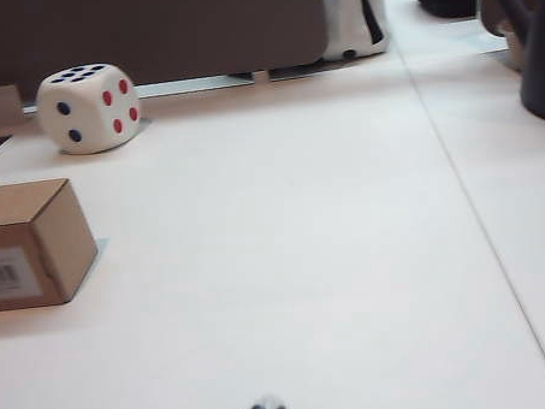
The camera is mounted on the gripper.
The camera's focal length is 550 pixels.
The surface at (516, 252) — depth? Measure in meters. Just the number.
0.352
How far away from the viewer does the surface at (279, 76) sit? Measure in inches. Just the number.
30.4
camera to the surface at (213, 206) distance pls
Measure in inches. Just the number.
18.9
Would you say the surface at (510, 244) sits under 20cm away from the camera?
Nope.
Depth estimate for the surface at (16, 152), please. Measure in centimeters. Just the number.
67.9
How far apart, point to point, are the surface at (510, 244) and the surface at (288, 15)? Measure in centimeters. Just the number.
45.9
